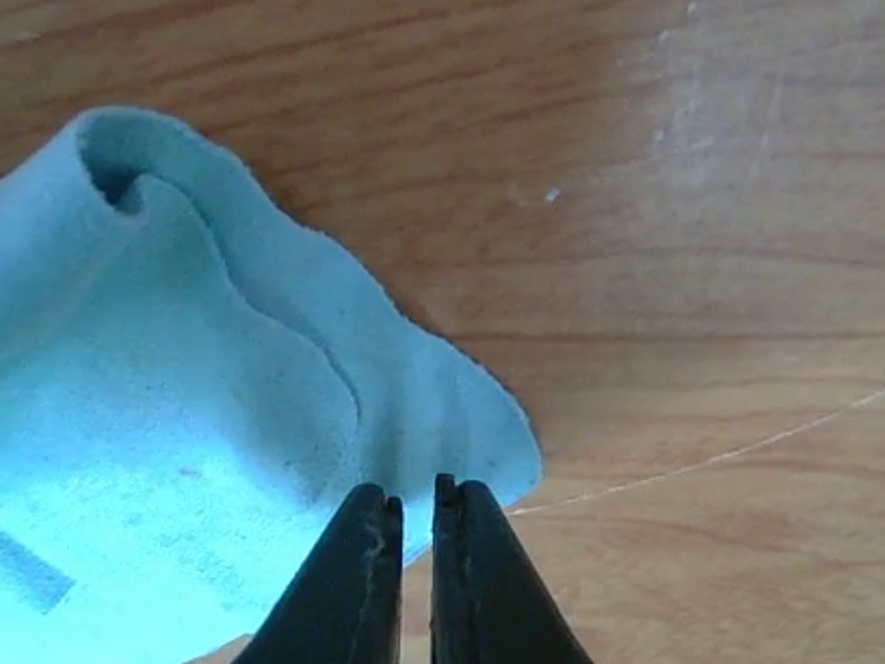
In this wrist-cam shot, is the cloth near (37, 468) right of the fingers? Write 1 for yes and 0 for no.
0
